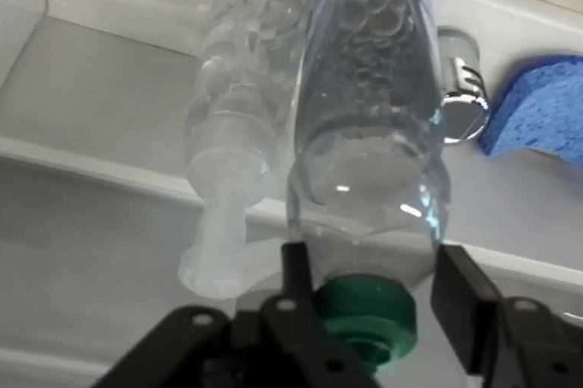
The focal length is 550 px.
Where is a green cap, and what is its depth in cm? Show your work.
Position in the image: (362, 302)
Edges: (334, 278), (409, 352)
Size in pixels = sqrt((409 - 334)^2 + (352 - 278)^2) = 105 px
Real size ≈ 2.8 cm
Distance from the camera = focal length * real size / size in pixels = 550 * 2.8 / 105 = 14.7 cm
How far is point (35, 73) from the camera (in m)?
0.303
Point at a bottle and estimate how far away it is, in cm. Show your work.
Position in the image: (369, 175)
Edges: (294, 161), (441, 161)
Size in pixels = 441 - 294 = 147 px
Real size ≈ 4.6 cm
Distance from the camera = focal length * real size / size in pixels = 550 * 4.6 / 147 = 17.2 cm
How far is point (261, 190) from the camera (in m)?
0.228
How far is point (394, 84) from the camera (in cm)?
17.8
